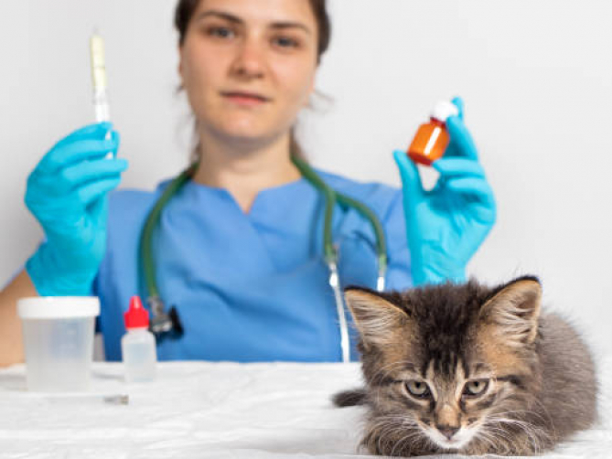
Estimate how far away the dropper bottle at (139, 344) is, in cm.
79.6
